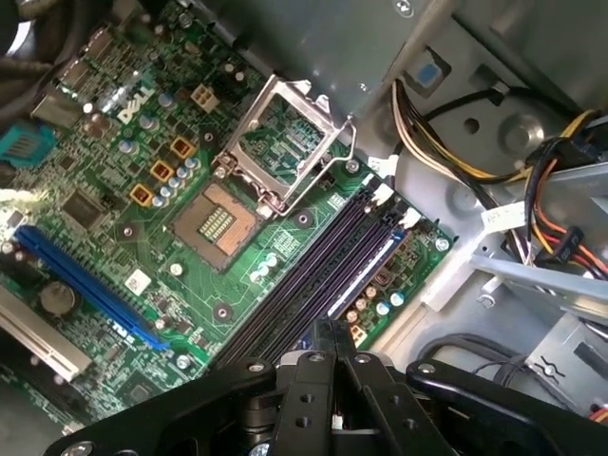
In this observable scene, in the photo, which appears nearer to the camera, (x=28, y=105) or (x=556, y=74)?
(x=28, y=105)

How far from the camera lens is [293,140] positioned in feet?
0.734

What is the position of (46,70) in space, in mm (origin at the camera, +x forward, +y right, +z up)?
(168, -117, 73)

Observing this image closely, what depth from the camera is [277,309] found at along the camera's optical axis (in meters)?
0.221

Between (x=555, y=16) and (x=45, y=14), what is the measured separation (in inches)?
9.04

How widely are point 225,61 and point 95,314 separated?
0.563 feet

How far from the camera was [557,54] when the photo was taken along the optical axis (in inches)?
7.87

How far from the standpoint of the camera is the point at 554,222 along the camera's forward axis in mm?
214

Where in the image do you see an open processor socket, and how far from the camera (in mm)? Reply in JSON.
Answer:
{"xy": [214, 223], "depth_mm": 225}

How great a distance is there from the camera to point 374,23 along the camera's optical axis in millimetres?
112

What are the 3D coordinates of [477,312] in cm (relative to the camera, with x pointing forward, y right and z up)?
(24.3, 11.2, -5.2)

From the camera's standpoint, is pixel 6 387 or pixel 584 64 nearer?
pixel 584 64

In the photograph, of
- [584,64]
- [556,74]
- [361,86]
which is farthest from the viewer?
[556,74]

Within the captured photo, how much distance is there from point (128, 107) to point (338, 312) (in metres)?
0.172

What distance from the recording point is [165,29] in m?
0.220

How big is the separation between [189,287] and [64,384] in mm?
96

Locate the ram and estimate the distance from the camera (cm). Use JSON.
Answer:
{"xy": [366, 269], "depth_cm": 21.6}

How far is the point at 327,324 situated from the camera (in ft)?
0.521

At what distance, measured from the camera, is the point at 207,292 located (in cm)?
22.7
